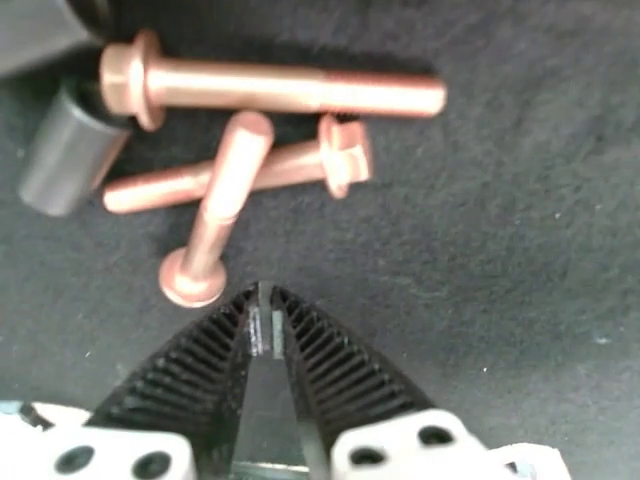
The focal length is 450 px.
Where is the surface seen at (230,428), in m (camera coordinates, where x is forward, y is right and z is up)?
(0.098, -0.017, -0.042)

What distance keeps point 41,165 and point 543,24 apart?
13.5 centimetres

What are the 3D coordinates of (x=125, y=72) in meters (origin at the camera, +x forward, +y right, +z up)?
(0.110, -0.044, 0.039)

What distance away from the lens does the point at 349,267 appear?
163 millimetres

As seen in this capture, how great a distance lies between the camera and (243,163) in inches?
4.68

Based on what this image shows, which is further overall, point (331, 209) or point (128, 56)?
point (331, 209)

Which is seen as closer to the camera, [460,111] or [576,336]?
[460,111]

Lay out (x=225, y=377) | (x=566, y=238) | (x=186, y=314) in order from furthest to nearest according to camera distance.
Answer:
(x=186, y=314), (x=566, y=238), (x=225, y=377)

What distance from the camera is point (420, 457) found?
7.2 cm

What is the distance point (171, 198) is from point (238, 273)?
0.043 metres

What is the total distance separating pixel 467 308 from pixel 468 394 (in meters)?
0.055

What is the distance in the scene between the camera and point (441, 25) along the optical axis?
4.24 inches

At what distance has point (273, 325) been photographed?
12.0 cm

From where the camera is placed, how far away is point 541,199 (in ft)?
0.437

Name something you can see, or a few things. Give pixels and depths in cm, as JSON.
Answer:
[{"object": "dark sleeve", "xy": [65, 150], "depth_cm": 12.5}]

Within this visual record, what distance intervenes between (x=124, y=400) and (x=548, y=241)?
12.6cm

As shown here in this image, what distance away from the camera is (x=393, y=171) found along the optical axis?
0.445 ft

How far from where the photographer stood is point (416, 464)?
0.233 feet
